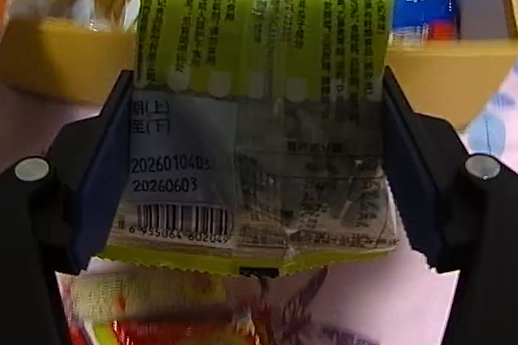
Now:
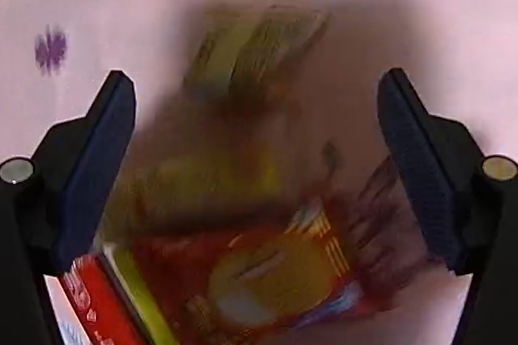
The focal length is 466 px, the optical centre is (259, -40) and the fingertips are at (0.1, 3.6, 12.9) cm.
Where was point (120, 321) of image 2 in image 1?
out of view
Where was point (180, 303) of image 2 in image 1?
out of view
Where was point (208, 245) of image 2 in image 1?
[170, 331]
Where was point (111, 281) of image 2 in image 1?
out of view
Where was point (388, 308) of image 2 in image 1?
out of view
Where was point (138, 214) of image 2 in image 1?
[120, 306]
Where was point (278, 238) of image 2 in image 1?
[221, 332]
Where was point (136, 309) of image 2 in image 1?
out of view
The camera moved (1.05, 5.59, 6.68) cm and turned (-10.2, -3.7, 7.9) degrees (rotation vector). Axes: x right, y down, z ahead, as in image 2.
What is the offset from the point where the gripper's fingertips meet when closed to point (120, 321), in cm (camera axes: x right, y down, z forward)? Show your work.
Match in image 1: out of view, so can't triangulate
Depth ≈ 14.6 cm
Right of the camera ≈ -5.9 cm
Down from the camera ≈ 15.3 cm
From the fingertips = (right, down, depth) - fingertips = (-5.9, 15.3, 14.6) - (0.1, 3.6, 12.9) = (-6.0, 11.7, 1.7) cm
Between the fingers? no
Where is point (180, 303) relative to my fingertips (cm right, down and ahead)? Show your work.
Match in image 1: out of view, so can't triangulate
Depth ≈ 14.1 cm
Right of the camera ≈ -3.0 cm
Down from the camera ≈ 13.2 cm
From the fingertips = (right, down, depth) - fingertips = (-3.0, 13.2, 14.1) - (0.1, 3.6, 12.9) = (-3.1, 9.6, 1.2) cm
Between the fingers? no
